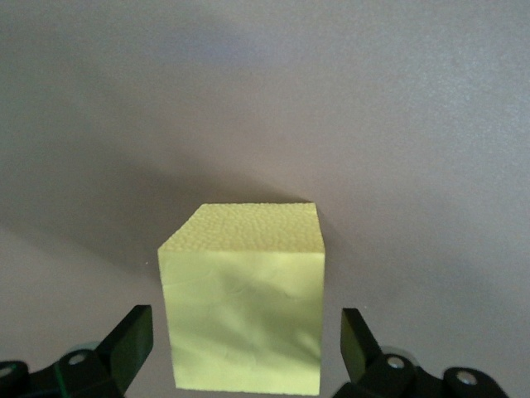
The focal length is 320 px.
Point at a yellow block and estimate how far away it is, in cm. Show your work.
Location: (245, 298)
Endpoints: (164, 299), (322, 299)
Size in the image = 322 - 164 = 158 px
Physical size ≈ 5.7 cm
Distance from the camera = focal length × physical size / size in the image = 320 × 5.7 / 158 = 11.5 cm
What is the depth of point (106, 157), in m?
0.17
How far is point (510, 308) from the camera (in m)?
0.18
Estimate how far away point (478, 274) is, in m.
0.17
